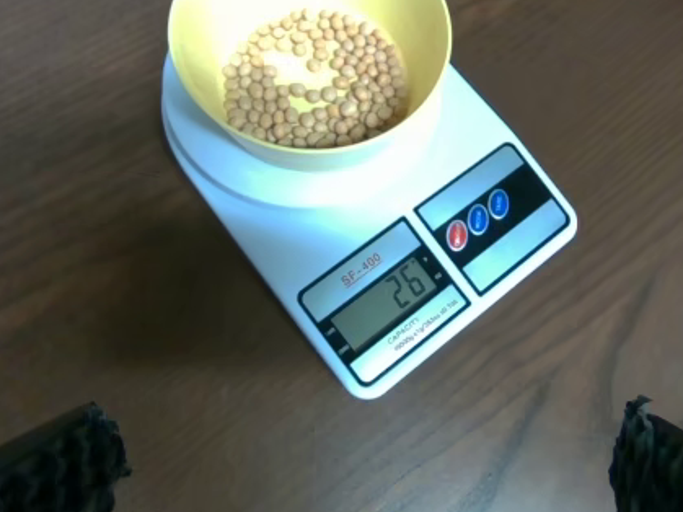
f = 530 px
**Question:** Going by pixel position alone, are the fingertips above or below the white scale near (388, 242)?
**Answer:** below

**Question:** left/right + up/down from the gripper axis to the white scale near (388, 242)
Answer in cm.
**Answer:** 0.8 cm to the right and 3.7 cm down

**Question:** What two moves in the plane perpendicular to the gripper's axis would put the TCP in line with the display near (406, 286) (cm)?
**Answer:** 1.7 cm to the right and 5.5 cm down

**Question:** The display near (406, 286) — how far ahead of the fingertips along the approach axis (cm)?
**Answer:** ~15.7 cm

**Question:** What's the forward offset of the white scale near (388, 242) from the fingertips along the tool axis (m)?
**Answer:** ~0.169 m

